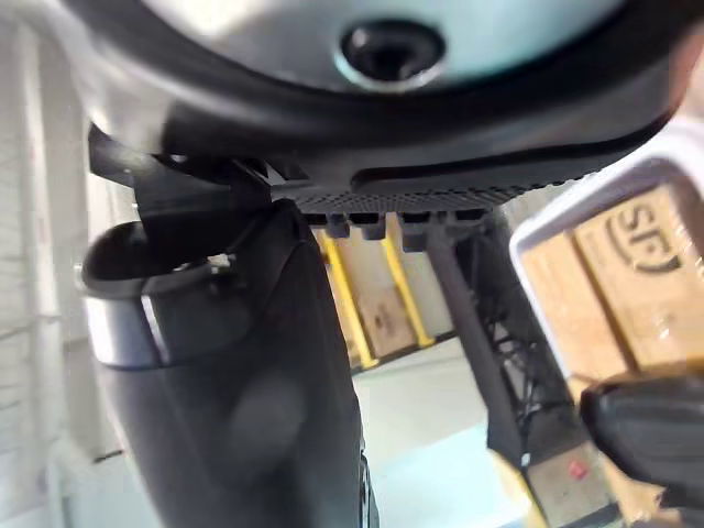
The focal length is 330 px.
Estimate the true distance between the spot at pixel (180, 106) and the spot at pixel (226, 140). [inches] 0.3 inches
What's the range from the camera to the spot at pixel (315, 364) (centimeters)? 6.6 centimeters
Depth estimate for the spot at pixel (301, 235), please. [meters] 0.067 meters
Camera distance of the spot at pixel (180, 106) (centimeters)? 4.4 centimeters
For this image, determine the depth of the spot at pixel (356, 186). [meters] 0.063 meters
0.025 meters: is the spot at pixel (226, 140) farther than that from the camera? yep
